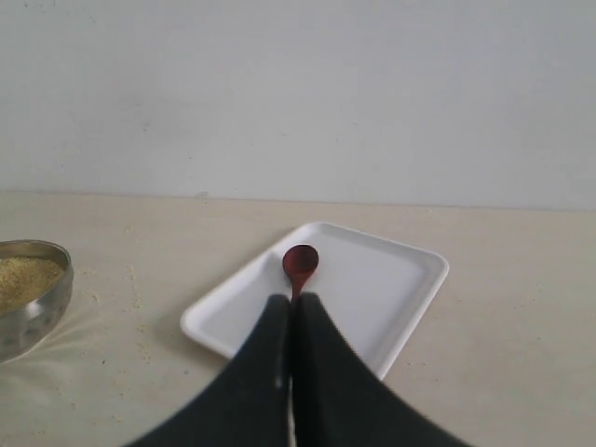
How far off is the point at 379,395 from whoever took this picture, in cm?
7.4 centimeters
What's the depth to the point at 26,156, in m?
0.738 meters
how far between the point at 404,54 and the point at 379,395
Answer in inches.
23.0 inches
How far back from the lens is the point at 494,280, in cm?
51.2 centimeters
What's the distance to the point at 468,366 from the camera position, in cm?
39.7 centimeters
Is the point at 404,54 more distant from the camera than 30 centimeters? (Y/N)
Y
